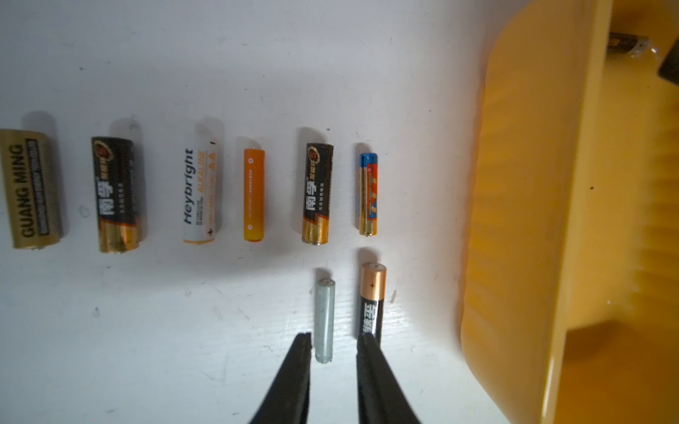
Operator: Along the tool's pointing axis, how far past the tip is the copper-and-black battery seen at (373, 271), in millimetres?
Robot: 39mm
Operator: Do I correct left or right to get aligned with the black-and-copper battery seen at (111, 151)?
Robot: Left
Operator: Estimate how much forward motion is left before the fingertips draw even with the slim grey battery seen at (324, 284). [millimetres]
Robot: 38mm
Operator: how much to move the arm left or right and up or down so it lines up with the copper-and-black battery seen at (373, 271)
[millimetres]
Robot: Right: 20mm, up: 1mm
Operator: Estimate how much forward motion is left before the fingertips draw even with the black-and-copper battery seen at (111, 151). [millimetres]
Robot: 40mm
